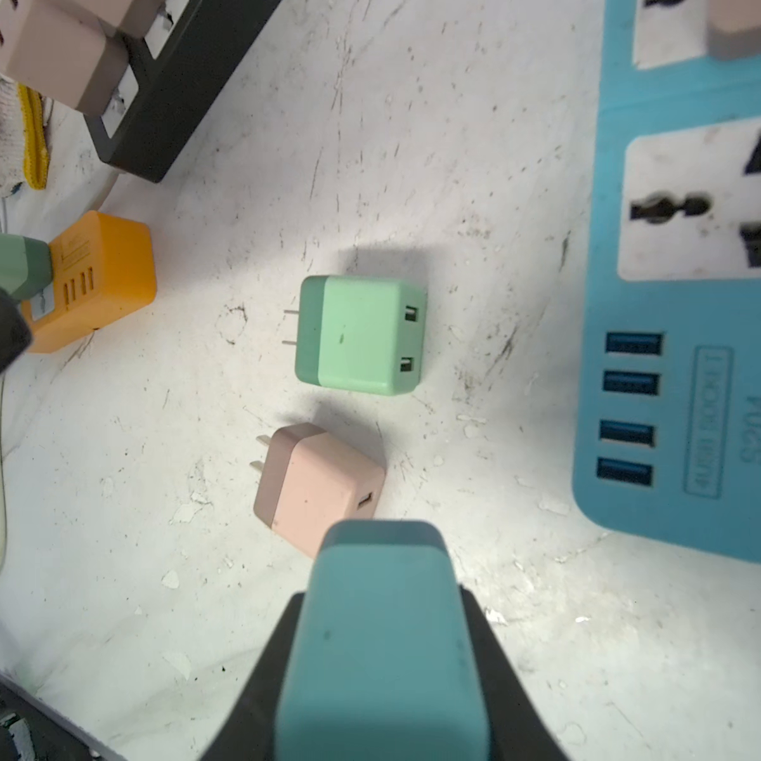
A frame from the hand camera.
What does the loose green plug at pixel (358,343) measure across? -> I'd put it at 5.0 cm.
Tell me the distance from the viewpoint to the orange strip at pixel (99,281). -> I'd say 24.5 cm.
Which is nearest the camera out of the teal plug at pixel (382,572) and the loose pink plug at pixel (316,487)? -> Closer: the teal plug
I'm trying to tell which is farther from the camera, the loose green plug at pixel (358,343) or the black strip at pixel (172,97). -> the black strip
